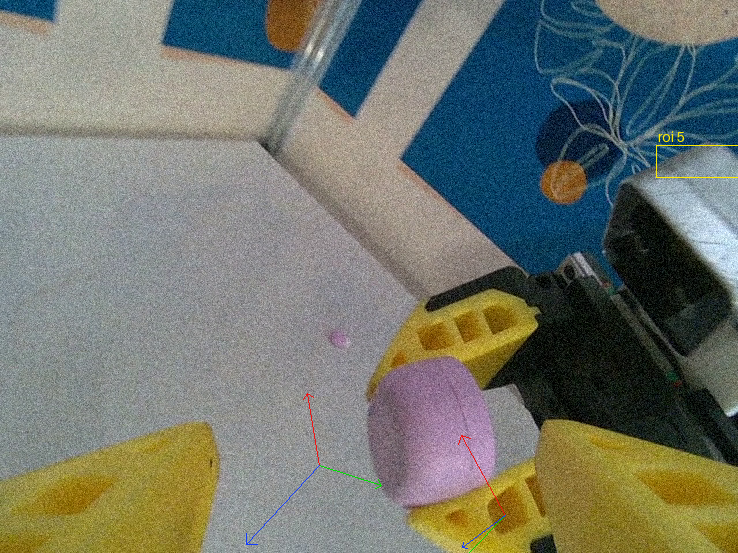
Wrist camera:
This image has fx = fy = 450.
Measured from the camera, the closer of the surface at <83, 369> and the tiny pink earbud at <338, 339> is the surface at <83, 369>.
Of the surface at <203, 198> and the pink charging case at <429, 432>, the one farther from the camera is the surface at <203, 198>.
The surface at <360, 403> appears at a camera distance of 0.496 m.
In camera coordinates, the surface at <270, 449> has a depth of 0.400 m.
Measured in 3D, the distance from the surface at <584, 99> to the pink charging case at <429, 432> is 0.622 m.
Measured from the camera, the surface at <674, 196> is 0.108 m away.
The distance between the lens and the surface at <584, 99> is 0.606 m.
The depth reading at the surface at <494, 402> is 0.630 m.
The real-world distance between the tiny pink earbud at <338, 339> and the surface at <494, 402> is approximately 0.249 m.
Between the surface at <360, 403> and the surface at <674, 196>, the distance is 0.428 m.
